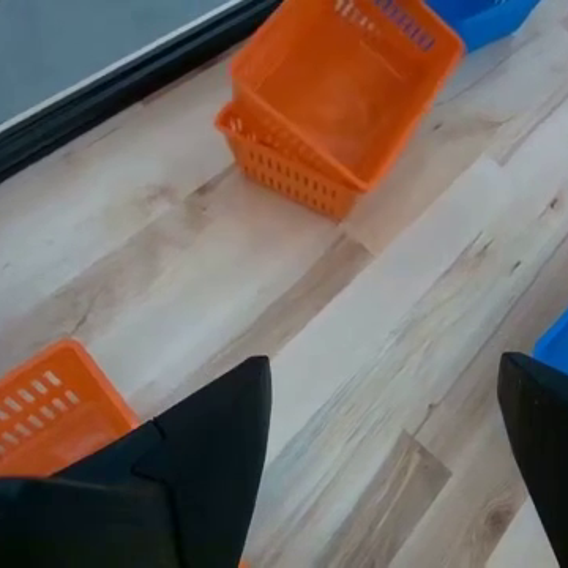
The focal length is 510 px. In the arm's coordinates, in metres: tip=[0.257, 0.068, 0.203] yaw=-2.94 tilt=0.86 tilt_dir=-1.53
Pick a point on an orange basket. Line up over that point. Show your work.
Orange basket: at (51, 412)
Where the gripper would land: (290, 495)
Gap right in the picture ≈ -0.137 m
Gap up in the picture ≈ 0.039 m
Picture right, in the arm's axes = (cos(yaw), sin(yaw)) = (cos(-2.94), sin(-2.94)) = (-0.980, -0.200)
Picture up, in the arm's axes = (-sin(yaw), cos(yaw)) = (0.200, -0.980)
Move = gap right · picture right + gap up · picture up = -0.137 · (-0.980, -0.200) + 0.039 · (0.200, -0.980) = (0.142, -0.011) m
New position = tip + move = (0.257, 0.068) + (0.142, -0.011) = (0.399, 0.057) m
Distance to move = √(0.142² + (-0.011)²) = 0.142 m
Lined up before the move (within 0.02 m)? 0.142 ≥ 0.02, so no
